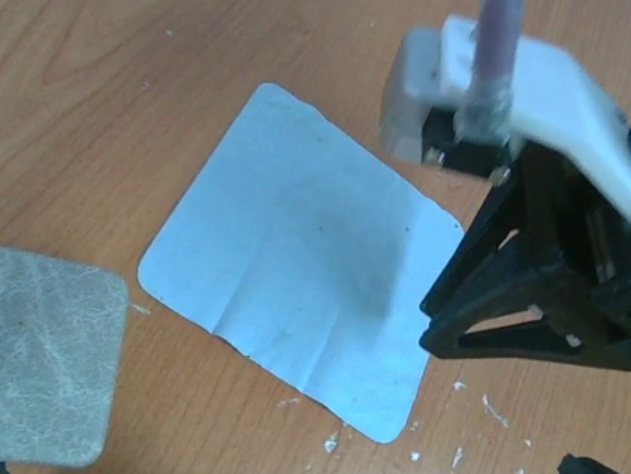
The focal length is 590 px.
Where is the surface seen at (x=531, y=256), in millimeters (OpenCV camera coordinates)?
(67, 6, 186)

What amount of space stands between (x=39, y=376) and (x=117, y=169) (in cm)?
10.5

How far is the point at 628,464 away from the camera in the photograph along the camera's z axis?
1.066 ft

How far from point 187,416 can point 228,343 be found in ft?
0.115

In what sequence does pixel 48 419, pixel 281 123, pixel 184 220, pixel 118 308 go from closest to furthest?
1. pixel 48 419
2. pixel 118 308
3. pixel 184 220
4. pixel 281 123

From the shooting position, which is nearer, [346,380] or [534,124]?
[534,124]

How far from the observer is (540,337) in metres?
0.227

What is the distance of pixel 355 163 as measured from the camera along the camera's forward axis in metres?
0.314

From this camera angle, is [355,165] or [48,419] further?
[355,165]

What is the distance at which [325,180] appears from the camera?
0.299 meters

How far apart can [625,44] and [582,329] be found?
401mm

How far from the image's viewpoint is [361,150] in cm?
32.0

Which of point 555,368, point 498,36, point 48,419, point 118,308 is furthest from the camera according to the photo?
point 555,368

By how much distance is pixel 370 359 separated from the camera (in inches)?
10.67

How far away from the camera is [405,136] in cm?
17.1

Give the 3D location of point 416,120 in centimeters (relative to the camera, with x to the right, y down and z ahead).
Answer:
(2.8, -3.2, 16.7)

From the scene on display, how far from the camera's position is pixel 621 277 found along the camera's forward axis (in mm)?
159

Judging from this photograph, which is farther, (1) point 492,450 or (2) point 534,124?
(1) point 492,450

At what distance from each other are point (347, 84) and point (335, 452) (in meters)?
0.197

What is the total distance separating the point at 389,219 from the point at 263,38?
0.117 m

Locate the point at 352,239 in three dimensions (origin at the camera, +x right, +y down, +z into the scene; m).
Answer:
(0.018, 0.002, 0.293)

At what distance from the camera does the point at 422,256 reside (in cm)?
31.1

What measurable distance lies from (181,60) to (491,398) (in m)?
0.227
